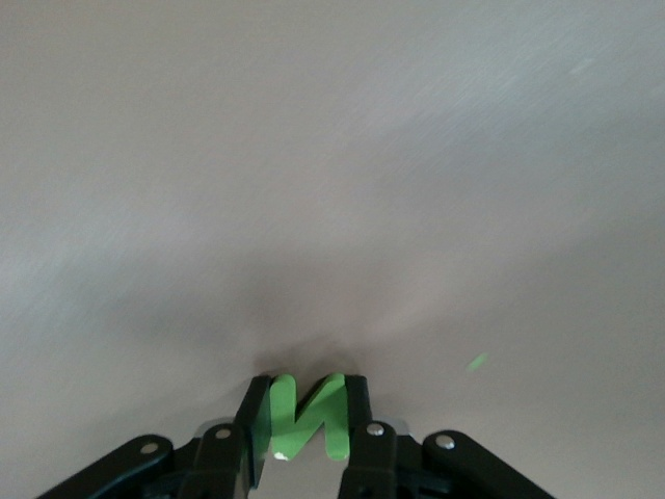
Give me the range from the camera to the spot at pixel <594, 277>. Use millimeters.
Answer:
~156mm
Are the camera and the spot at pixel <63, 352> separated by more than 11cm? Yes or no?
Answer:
yes
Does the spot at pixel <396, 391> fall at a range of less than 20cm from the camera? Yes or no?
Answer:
yes
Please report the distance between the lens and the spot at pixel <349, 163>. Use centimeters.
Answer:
~15.1cm
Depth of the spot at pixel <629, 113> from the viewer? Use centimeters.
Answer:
~15.0cm
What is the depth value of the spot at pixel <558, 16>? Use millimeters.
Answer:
~146mm
